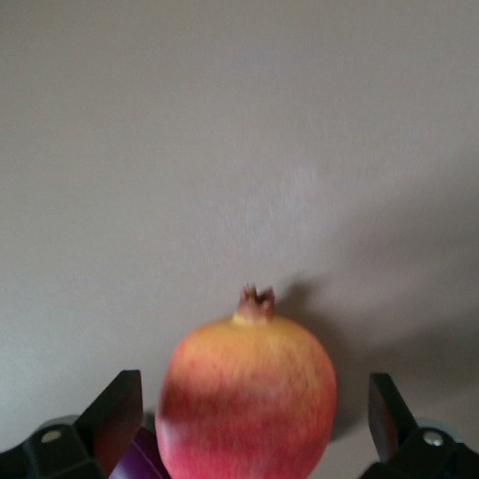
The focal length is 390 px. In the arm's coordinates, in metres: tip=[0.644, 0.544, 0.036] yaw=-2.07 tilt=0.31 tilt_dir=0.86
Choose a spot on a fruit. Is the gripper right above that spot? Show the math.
Fruit: pixel (248, 393)
Going straight down, the gripper lands at: (258, 381)
Error right in the image: about 0.007 m (measured parallel to the ground, though from here the point appears left of the landing spot)
Error up in the image: about 0.007 m (measured parallel to the ground, though from here the point appears below the landing spot)
Image right, in the arm's axes = (cos(yaw), sin(yaw)) = (cos(-2.07), sin(-2.07)) = (-0.479, -0.878)
Image up, in the arm's axes = (-sin(yaw), cos(yaw)) = (0.878, -0.479)
Move = error right * image right + error up * image up = 0.007 * (-0.479, -0.878) + 0.007 * (0.878, -0.479) = (0.003, -0.009) m
Goal = tip + move = (0.644, 0.544) + (0.003, -0.009) = (0.647, 0.535) m
Distance to move = sqrt(0.003^2 + (-0.009)^2) = 0.009 m
Lined up (within 0.02 m)? 0.009 < 0.02, so yes
